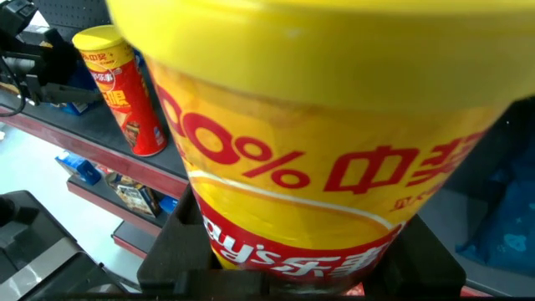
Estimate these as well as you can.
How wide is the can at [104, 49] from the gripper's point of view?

6.2 centimetres.

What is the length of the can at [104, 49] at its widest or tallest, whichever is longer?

21.6 centimetres.

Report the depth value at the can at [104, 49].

35.3 centimetres.

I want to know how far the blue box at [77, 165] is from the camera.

96.6 centimetres.

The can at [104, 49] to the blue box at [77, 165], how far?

79.1 centimetres.

